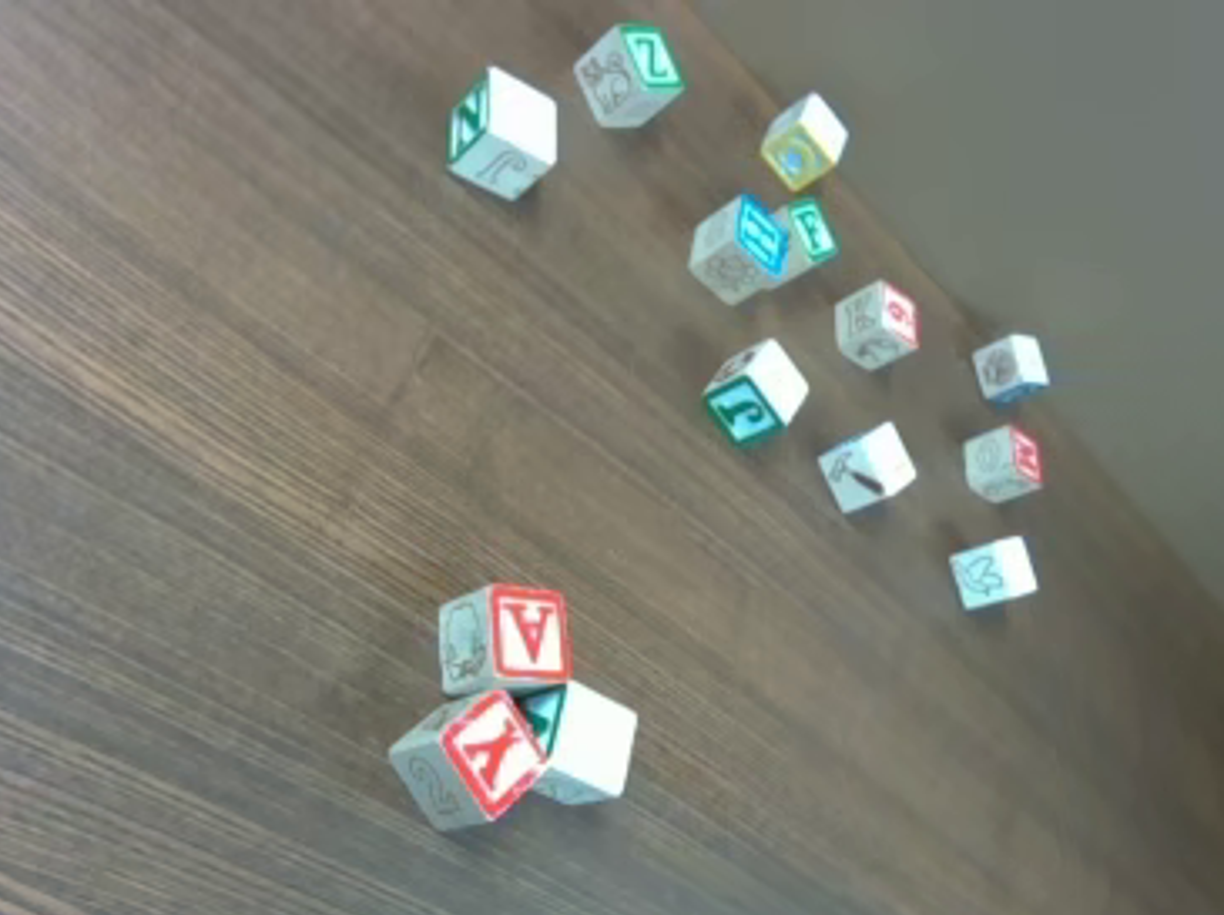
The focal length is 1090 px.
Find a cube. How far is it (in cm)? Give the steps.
Location: (504, 122)
Edge pixels: (454, 109), (551, 162)
Span in pixels = sqrt((551 - 454)^2 + (162 - 109)^2) = 111 px
Real span ≈ 4.2 cm
Depth = focal length * real span / span in pixels = 1090 * 4.2 / 111 = 41.2 cm
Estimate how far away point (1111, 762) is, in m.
0.636
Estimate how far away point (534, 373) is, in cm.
40.9
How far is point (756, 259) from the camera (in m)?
0.475
